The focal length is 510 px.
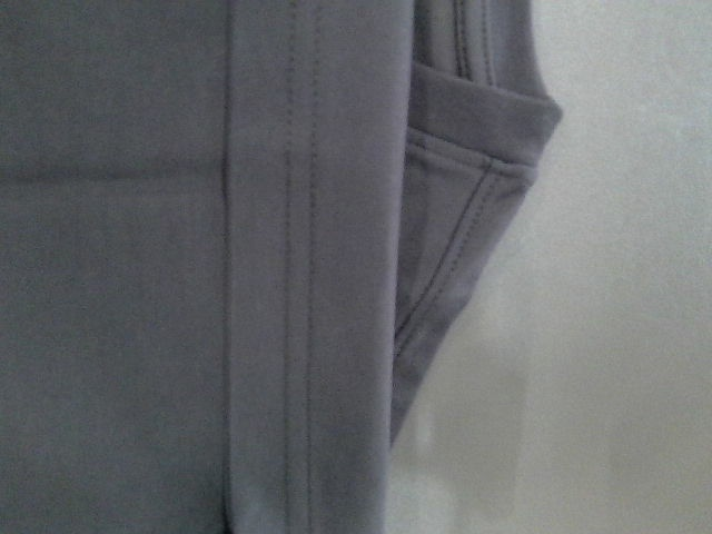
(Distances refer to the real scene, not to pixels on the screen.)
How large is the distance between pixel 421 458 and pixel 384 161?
85mm

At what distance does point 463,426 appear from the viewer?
151mm

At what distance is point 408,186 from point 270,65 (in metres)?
0.046

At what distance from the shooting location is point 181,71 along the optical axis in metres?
0.124

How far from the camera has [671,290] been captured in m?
0.162

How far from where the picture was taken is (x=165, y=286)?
0.128 m

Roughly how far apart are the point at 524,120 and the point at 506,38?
0.022 m

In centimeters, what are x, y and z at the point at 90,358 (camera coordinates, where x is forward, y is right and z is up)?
(12.6, -6.5, -2.3)

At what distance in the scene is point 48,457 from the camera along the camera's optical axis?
12.5cm

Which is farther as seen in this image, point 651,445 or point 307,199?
point 651,445

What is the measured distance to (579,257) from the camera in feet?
0.503

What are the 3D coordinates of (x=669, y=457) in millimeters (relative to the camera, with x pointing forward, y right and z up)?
(168, 102, -63)

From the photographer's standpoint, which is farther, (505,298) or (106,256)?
(505,298)

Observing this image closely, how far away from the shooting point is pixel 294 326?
0.132 metres

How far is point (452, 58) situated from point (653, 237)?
0.084 metres

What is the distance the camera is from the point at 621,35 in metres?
0.149

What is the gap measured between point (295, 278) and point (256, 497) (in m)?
0.059

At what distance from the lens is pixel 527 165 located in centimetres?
14.3

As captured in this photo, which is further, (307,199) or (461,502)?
(461,502)

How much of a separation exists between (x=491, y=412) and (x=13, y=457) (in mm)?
126

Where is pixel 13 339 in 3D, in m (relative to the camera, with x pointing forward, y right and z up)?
(0.122, -0.082, -0.018)
